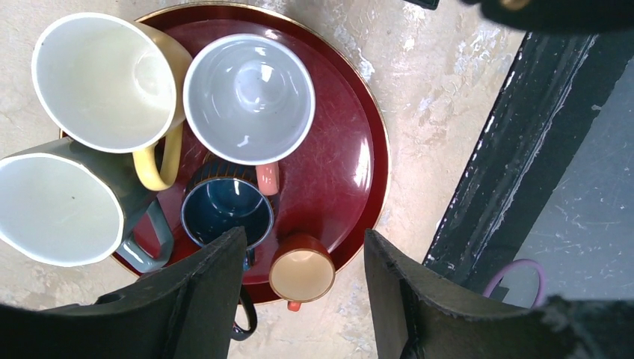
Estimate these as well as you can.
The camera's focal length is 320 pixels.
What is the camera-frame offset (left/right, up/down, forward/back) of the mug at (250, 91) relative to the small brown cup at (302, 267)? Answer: 0.045 m to the left, 0.163 m up, 0.024 m back
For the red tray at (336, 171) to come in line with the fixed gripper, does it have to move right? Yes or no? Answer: no
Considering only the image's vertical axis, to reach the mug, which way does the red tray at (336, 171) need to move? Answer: up
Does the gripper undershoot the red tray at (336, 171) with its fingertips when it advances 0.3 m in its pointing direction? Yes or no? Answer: no
